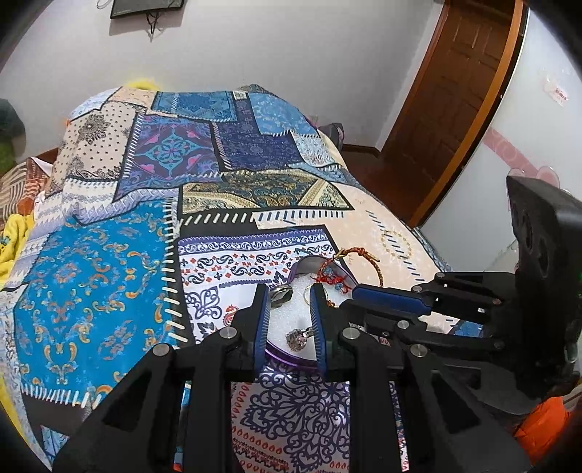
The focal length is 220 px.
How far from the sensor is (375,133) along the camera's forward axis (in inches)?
75.53

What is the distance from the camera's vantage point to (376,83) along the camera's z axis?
144.2 centimetres

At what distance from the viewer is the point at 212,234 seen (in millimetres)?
207

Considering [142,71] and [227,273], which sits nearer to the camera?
[227,273]

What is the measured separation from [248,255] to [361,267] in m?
0.13

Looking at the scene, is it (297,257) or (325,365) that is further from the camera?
(297,257)

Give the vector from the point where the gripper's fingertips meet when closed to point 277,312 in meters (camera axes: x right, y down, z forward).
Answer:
(-0.010, 0.021, 0.023)

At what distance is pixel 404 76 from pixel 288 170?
1938 mm

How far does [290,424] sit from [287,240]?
17.7 cm

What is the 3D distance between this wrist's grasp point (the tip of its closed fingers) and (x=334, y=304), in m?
0.06

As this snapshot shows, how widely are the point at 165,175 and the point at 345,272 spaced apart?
0.34 m

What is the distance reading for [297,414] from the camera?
119 mm

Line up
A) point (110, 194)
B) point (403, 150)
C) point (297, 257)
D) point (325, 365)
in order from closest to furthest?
point (325, 365)
point (297, 257)
point (110, 194)
point (403, 150)

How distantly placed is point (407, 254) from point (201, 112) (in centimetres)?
61.1

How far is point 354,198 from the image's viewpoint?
351 millimetres

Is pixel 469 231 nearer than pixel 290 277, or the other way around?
pixel 290 277

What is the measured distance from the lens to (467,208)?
0.86 m

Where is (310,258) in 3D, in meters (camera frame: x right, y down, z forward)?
(0.016, 0.020, 0.190)

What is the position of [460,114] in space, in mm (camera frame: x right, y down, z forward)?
(1274, -904, 1137)

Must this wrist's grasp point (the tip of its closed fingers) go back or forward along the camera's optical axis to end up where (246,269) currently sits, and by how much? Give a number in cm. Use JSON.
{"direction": "forward", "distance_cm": 6.5}

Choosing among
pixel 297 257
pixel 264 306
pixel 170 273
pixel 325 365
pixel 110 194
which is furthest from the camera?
pixel 110 194

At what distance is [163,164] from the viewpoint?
357mm

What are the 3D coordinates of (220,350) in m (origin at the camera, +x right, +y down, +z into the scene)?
(-0.025, 0.041, 0.068)

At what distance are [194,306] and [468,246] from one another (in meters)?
1.20

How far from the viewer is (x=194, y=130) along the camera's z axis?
0.43m

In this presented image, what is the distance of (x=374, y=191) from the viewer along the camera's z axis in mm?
1656

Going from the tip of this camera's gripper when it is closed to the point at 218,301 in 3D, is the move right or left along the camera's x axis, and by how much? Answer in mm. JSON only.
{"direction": "left", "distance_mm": 59}
